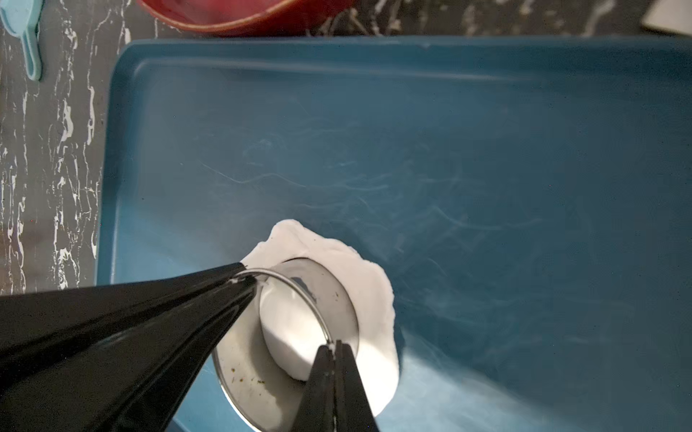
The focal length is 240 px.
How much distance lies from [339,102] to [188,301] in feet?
0.35

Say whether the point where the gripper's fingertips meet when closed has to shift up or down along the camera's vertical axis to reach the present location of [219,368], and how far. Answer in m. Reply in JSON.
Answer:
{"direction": "down", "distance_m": 0.023}

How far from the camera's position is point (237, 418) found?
0.16 meters

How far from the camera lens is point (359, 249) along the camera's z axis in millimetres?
122

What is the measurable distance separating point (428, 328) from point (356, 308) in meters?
0.04

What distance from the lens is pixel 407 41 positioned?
3.92 inches

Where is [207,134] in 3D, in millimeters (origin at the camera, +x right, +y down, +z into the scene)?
(-85, -52, 161)

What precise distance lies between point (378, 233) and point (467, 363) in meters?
0.06

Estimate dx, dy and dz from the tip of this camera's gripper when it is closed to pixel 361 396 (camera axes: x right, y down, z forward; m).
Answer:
(0.007, -0.005, -0.028)

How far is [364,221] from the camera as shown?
0.12 m

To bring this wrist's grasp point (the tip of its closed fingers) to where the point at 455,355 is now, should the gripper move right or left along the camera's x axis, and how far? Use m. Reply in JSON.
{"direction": "right", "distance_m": 0.051}

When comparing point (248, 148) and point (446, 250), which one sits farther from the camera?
point (248, 148)

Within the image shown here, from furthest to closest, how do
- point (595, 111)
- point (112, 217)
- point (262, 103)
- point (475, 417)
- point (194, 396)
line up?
point (112, 217) > point (194, 396) > point (262, 103) > point (475, 417) > point (595, 111)

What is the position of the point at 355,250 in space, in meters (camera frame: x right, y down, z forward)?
(0.010, 0.015, 0.123)

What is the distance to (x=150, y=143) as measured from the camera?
7.36 inches

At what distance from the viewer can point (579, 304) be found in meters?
0.09

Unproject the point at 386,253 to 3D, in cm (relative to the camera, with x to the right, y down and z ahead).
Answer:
(2.4, 1.5, 11.5)

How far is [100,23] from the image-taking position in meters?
0.21

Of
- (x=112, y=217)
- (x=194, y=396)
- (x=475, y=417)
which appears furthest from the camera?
(x=112, y=217)

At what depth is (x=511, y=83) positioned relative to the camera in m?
0.09

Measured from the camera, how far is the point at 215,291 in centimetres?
9.9

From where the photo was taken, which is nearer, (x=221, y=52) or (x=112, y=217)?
(x=221, y=52)

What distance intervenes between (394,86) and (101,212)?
0.26 metres

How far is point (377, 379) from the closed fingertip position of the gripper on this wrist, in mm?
40

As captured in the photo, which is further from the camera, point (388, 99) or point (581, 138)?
point (388, 99)

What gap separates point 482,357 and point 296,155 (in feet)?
0.41
